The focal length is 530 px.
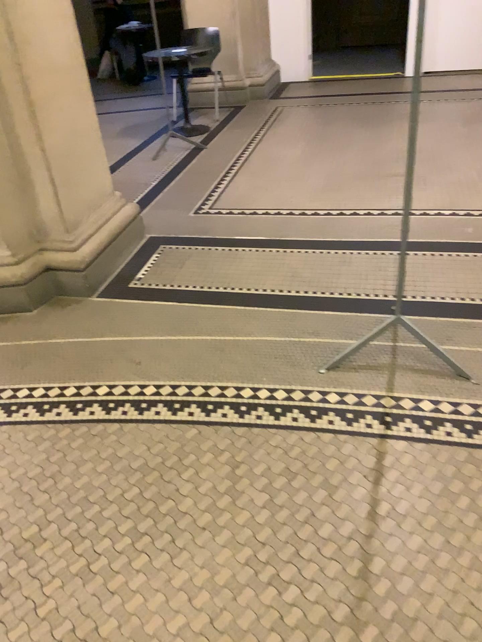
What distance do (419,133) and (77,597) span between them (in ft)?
14.5

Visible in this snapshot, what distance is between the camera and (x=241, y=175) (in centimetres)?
402

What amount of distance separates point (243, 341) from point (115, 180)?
241cm

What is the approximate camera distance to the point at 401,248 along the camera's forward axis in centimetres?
279

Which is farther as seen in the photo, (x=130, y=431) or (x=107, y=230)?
(x=107, y=230)

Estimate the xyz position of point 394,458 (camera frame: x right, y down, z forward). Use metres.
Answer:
(0.47, 0.44, 1.63)

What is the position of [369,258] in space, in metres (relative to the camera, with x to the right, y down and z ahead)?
(0.66, -0.29, 2.73)

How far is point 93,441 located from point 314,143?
3547 millimetres

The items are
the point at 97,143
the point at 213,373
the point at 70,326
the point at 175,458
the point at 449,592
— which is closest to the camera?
the point at 449,592

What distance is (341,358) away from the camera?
205 cm

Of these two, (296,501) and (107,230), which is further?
(107,230)

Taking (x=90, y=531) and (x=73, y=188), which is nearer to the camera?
(x=90, y=531)

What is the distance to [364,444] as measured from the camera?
1691 mm

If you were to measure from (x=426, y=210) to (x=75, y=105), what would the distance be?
6.62 ft

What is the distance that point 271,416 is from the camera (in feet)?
6.01

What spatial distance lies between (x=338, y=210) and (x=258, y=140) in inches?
73.1

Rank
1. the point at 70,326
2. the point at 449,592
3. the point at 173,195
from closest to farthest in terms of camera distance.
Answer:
the point at 449,592 → the point at 70,326 → the point at 173,195

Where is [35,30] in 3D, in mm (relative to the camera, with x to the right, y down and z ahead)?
(-871, -1209, 2266)

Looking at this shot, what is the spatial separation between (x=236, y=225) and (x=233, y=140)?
1967 mm

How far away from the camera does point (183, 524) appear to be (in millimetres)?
1497

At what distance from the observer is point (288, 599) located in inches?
50.7

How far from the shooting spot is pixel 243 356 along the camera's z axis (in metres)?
2.12

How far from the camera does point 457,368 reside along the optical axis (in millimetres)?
1915
